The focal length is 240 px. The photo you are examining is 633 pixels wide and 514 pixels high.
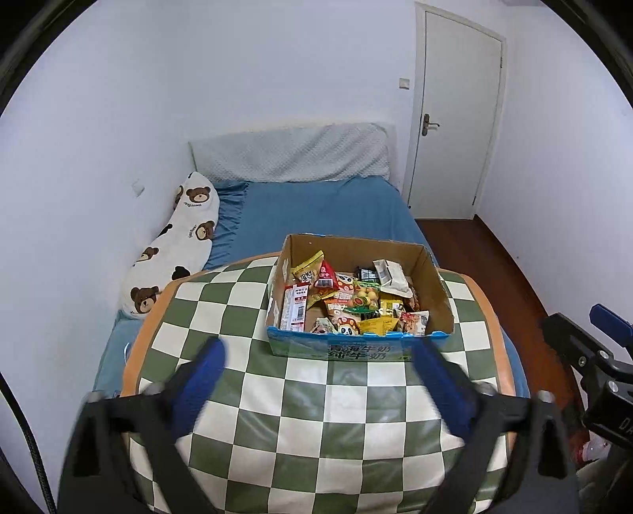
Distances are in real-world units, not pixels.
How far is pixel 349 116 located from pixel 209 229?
3.954 ft

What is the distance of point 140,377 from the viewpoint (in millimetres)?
354

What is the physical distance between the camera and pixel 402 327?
0.431 m

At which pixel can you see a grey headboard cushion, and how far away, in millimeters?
(292,154), 1580 millimeters

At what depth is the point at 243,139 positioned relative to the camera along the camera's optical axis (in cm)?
146.6

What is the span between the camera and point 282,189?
1.592m

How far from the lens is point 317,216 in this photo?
4.387ft

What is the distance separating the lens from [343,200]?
4.823 feet

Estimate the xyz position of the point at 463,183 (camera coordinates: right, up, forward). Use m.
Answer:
(1.392, 0.794, 1.902)

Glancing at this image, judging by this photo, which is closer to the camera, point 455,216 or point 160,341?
point 160,341

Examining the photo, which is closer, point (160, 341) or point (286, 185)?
point (160, 341)

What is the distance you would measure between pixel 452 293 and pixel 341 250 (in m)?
0.302

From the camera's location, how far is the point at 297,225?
1.285 metres

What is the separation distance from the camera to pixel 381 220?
132.1 centimetres

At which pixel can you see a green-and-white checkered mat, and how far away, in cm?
[317,415], 36.2 cm

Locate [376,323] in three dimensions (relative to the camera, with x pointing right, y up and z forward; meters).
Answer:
(0.109, -0.104, 0.434)

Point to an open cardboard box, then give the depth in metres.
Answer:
(437, 290), 0.442 metres

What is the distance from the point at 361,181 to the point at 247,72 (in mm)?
1134

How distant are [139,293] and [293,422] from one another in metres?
0.850

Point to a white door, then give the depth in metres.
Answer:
(455, 118), 1.452 metres

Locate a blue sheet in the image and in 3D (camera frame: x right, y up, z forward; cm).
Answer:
[317, 213], at (0.1, 30.9, 136.8)

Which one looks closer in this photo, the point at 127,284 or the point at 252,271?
the point at 252,271

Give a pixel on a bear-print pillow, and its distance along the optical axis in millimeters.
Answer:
[174, 249], 1052 millimeters
